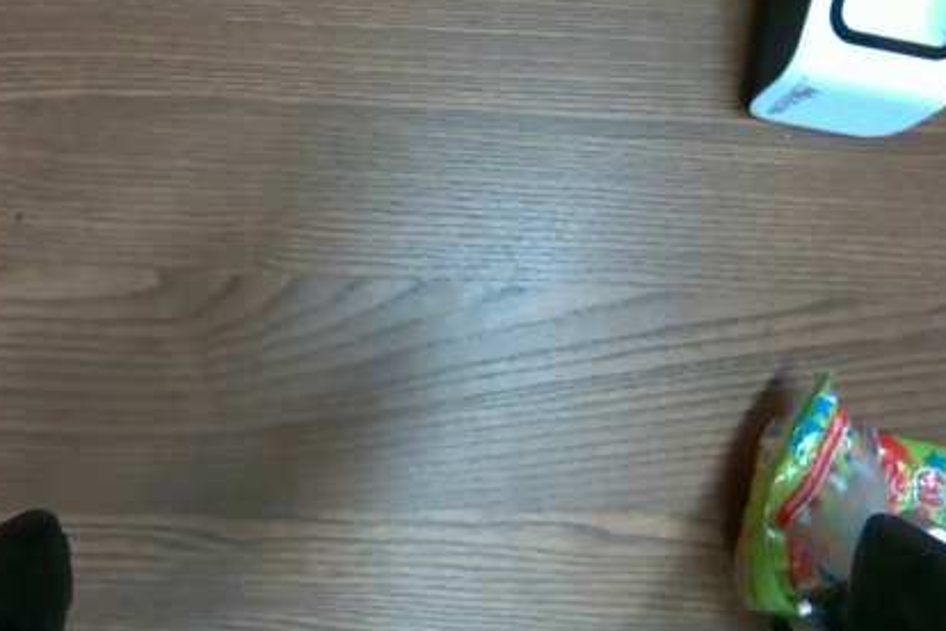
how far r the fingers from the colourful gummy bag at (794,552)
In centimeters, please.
31.7cm
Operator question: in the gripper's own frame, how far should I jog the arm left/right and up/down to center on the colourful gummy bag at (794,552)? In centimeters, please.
16.4cm to the right; 19.3cm down
